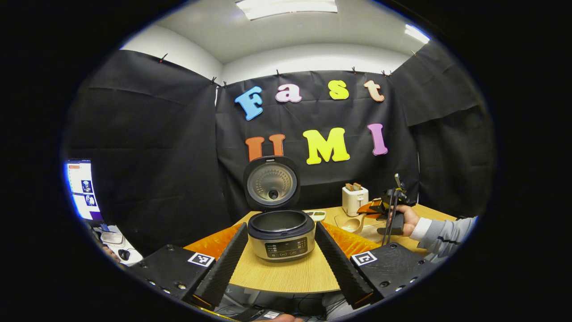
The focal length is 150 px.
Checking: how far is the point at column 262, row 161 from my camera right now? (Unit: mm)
Roughly 500 millimeters.
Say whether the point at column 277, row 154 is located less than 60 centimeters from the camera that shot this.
No.
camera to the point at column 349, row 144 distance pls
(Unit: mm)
Roughly 1034 millimeters.
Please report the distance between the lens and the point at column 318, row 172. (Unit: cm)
Roughly 105.1 centimeters.
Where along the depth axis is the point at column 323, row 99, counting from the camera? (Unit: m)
Roughly 1.057 meters.
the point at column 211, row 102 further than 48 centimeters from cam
Yes.
